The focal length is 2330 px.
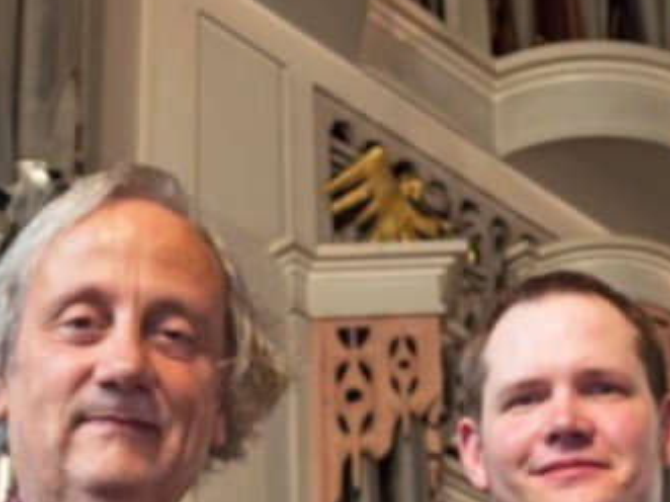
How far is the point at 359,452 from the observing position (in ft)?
13.2

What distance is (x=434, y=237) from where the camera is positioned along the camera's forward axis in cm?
464

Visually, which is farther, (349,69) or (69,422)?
(349,69)

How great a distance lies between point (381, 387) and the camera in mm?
4098

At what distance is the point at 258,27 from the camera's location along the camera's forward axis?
15.2 feet

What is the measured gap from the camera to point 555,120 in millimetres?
5021

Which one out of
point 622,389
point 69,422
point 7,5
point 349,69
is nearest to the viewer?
point 69,422

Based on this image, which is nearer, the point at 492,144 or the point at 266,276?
the point at 266,276

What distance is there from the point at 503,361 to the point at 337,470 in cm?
163

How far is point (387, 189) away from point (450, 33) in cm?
58

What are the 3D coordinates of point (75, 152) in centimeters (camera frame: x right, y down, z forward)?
(-40, -15, 361)

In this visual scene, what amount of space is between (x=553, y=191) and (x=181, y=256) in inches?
124

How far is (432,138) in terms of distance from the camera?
16.0ft

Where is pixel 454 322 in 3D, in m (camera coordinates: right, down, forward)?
(0.23, 0.14, 4.46)

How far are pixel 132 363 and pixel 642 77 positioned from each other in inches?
126

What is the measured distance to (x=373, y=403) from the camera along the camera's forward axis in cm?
407

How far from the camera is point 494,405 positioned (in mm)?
2380

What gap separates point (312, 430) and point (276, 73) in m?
0.84

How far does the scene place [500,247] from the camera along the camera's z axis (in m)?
4.88

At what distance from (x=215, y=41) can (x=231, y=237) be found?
47 centimetres

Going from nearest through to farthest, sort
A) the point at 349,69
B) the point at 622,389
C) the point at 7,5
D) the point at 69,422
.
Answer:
the point at 69,422
the point at 622,389
the point at 7,5
the point at 349,69

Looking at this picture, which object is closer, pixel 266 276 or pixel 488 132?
pixel 266 276

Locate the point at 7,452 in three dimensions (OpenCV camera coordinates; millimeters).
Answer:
(-304, 187, 2164)
